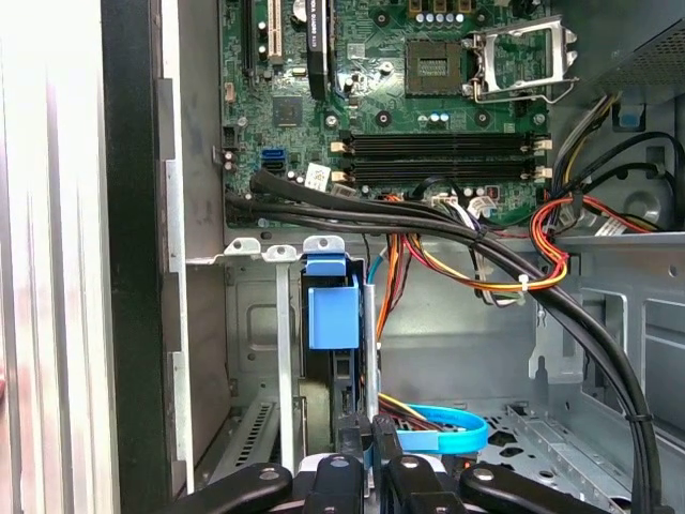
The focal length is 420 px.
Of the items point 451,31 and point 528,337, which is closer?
point 451,31

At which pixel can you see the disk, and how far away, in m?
[332, 321], 0.180 m

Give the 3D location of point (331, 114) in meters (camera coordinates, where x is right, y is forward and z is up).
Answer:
(-0.009, 0.316, 0.110)

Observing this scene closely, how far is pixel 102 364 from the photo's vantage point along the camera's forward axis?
1.098 feet

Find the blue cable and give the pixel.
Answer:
(462, 440)

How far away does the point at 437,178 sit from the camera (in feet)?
0.937

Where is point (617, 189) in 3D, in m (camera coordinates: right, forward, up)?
(0.218, 0.332, 0.058)

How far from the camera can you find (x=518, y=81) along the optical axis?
30.4 centimetres

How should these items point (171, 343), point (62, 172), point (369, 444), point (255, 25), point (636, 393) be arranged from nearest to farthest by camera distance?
point (369, 444)
point (171, 343)
point (636, 393)
point (255, 25)
point (62, 172)

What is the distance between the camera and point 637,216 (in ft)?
1.052

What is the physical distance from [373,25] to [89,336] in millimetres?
328

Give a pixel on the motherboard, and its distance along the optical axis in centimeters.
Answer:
[428, 107], 31.7 centimeters

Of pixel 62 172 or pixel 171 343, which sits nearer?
pixel 171 343

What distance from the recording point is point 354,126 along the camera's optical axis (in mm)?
317

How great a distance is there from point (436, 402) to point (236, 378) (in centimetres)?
16.2

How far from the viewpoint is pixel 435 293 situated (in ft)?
1.119

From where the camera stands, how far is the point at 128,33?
0.159 m

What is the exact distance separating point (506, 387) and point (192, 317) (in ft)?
0.825

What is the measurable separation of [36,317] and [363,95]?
309 mm

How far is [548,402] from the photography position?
0.331 m

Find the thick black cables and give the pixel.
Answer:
(515, 278)
